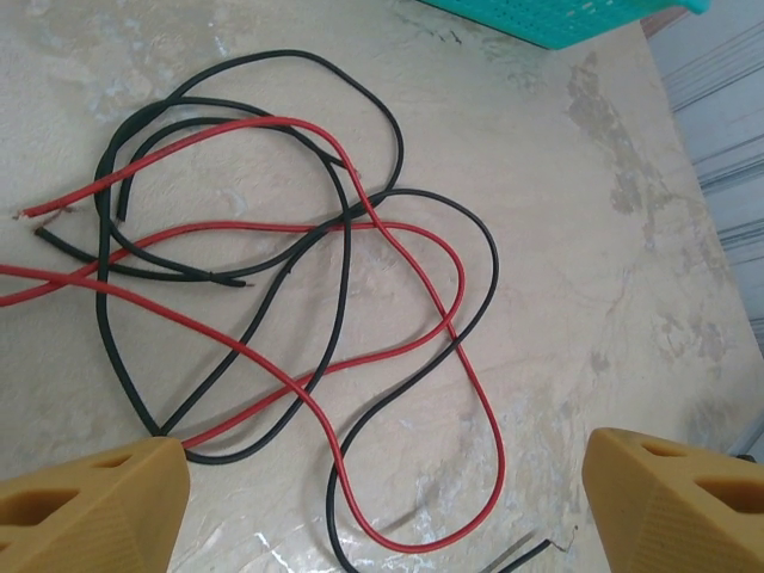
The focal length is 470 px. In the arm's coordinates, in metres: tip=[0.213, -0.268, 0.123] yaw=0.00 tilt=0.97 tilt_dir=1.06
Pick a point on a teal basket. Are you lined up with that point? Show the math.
Teal basket: at (555, 24)
Where the gripper would land, going straight down: (220, 451)
Gap right in the image ≈ 0.204 m
Gap up in the image ≈ 0.308 m
Image right, in the arm's axes = (cos(yaw), sin(yaw)) = (cos(0.00), sin(0.00)) = (1.000, 0.000)
Image up, in the arm's axes = (-sin(yaw), cos(yaw)) = (0.000, 1.000)
Move = gap right × image right + gap up × image up = 0.204 × (1.000, 0.000) + 0.308 × (0.000, 1.000) = (0.204, 0.308) m
New position = tip + move = (0.213, -0.268) + (0.204, 0.308) = (0.417, 0.040) m
Distance to move = √(0.204² + 0.308²) = 0.369 m
Lined up (within 0.02 m)? 0.369 ≥ 0.02, so no
